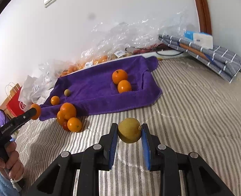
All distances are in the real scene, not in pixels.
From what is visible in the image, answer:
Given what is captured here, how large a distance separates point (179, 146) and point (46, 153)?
0.274 metres

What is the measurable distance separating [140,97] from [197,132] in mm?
120

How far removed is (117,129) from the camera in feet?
0.357

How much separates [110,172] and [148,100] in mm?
143

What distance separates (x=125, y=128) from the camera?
0.102 metres

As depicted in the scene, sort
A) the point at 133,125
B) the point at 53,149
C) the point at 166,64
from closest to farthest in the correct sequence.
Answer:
the point at 133,125 < the point at 53,149 < the point at 166,64

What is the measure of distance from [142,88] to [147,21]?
36.1 cm

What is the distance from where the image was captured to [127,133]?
100 millimetres

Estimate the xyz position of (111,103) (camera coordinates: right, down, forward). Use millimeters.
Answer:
(-18, 11, 213)

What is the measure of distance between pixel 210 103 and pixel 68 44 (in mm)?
668

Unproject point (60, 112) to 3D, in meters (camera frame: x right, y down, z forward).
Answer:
(-0.149, 0.034, 0.233)

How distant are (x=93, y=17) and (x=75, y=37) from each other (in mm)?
143

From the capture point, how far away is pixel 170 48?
35.1 cm

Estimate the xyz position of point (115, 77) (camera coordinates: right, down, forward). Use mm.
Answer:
(-14, -53, 276)

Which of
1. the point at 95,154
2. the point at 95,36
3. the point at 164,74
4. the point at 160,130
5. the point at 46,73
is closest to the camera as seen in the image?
the point at 95,154

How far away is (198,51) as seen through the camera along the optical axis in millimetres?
232

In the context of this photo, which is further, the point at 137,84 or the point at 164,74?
the point at 164,74

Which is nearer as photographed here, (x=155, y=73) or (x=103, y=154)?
(x=103, y=154)

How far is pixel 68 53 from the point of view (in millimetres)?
536

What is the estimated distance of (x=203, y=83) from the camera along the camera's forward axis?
0.205 metres

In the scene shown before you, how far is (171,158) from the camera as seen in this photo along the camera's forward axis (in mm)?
57

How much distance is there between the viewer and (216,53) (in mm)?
184

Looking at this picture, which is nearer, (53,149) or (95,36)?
(53,149)
